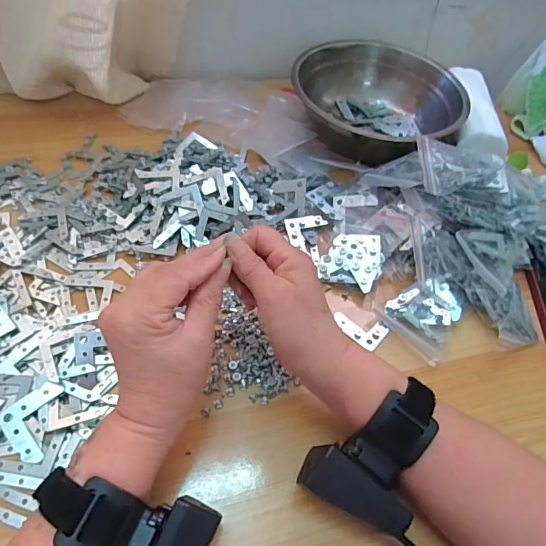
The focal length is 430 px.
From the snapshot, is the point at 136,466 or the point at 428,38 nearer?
the point at 136,466

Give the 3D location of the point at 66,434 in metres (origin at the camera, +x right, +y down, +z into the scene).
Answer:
(-0.149, 0.116, 0.313)

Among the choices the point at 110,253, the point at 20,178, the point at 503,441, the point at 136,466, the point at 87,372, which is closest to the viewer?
the point at 136,466

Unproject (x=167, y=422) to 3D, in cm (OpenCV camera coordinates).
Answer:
(-6.2, 8.7, 25.4)

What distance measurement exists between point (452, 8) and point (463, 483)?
646 mm

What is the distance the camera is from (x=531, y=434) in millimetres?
352

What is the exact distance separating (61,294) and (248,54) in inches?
17.15

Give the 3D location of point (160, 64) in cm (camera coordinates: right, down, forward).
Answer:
(-14.9, -27.7, 57.7)

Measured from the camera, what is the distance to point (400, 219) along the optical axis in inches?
17.33

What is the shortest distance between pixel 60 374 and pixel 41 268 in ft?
0.38

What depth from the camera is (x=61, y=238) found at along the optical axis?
420mm

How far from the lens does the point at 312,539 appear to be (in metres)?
0.29

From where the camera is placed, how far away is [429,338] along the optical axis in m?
0.38

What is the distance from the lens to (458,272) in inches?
15.81

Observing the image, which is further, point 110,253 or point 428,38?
point 428,38

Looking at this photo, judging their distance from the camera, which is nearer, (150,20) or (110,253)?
(110,253)

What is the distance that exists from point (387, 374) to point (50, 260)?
12.55 inches

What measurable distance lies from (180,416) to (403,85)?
528mm

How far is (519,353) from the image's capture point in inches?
15.22

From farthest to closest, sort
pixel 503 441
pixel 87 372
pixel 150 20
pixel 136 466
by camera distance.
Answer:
pixel 150 20 > pixel 87 372 > pixel 503 441 > pixel 136 466

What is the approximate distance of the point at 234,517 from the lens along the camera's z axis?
294mm

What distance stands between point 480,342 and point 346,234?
16.2 centimetres

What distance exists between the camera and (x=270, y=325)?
0.921 feet
